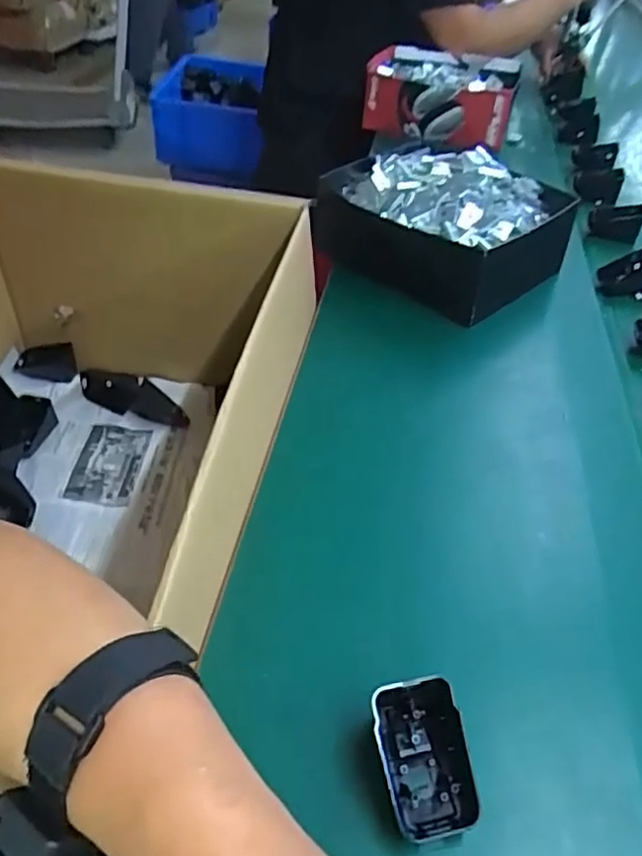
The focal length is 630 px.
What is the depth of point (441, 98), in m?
1.048
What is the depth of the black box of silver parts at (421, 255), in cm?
70.9
